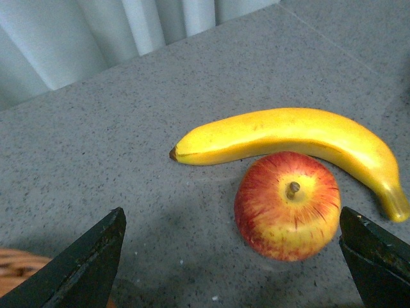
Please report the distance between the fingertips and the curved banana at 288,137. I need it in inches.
Approximately 5.3 in
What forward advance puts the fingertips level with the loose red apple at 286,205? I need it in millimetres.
Approximately 41 mm
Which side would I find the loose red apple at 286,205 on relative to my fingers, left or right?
Right
